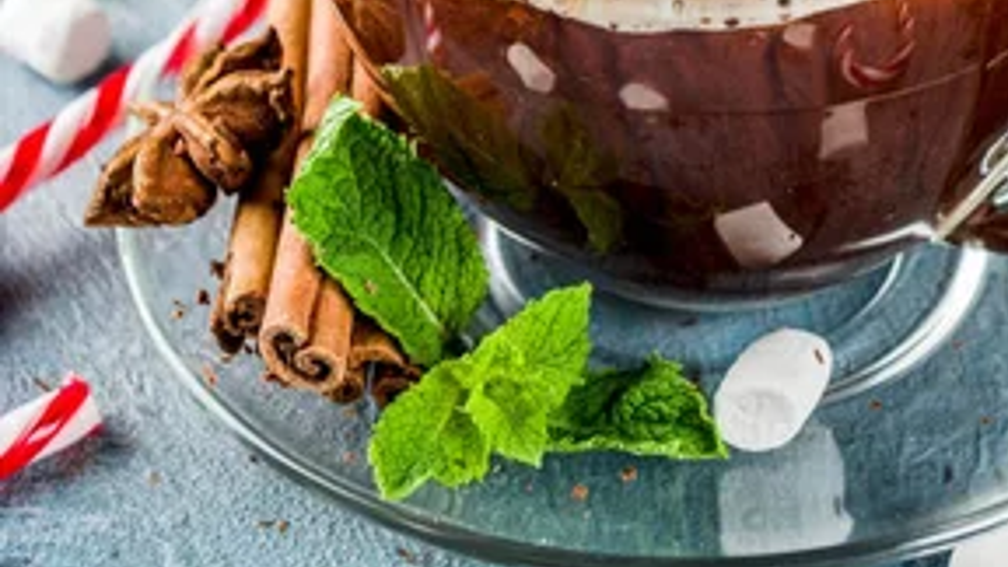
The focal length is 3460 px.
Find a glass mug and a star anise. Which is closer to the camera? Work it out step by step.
Glass mug: pixel (810, 68), depth ≈ 38.0 cm
Star anise: pixel (197, 138), depth ≈ 42.2 cm
Compare the depths: 38.0 < 42.2
Answer: glass mug
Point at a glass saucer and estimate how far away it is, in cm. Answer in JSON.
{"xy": [866, 460], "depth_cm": 40.2}
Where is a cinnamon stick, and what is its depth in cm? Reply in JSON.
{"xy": [295, 267], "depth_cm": 41.2}
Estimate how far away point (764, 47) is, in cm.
37.7
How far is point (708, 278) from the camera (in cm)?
41.2
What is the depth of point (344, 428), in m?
0.403
